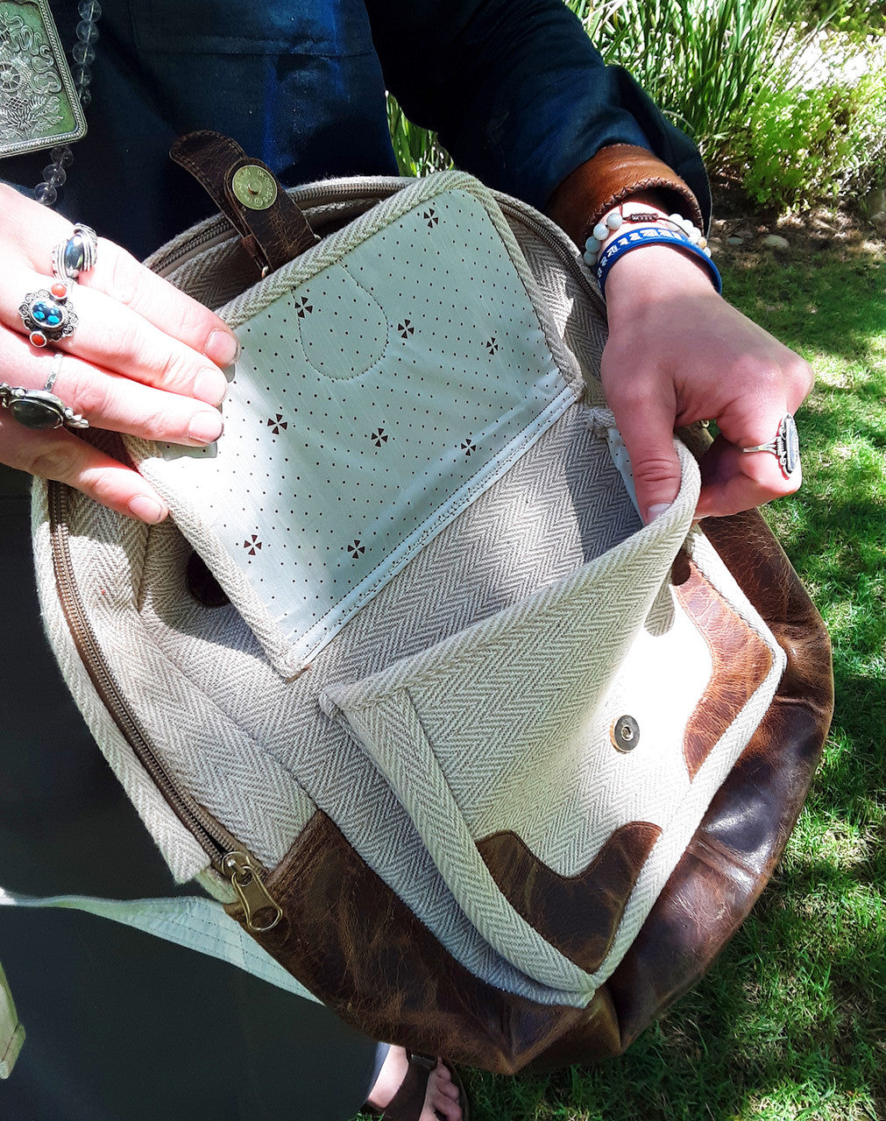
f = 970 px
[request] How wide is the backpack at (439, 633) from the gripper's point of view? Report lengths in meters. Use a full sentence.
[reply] The backpack at (439, 633) measures 0.299 meters across.
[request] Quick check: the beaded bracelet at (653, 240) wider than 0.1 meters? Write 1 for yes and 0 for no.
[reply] 0
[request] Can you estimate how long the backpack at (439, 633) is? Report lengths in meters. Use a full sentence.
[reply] Measured end to end, the backpack at (439, 633) is approximately 0.426 meters.
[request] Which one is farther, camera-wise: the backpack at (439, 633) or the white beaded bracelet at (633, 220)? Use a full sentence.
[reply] Given the backpack at (439, 633) and the white beaded bracelet at (633, 220), the farther one from the lens is the white beaded bracelet.
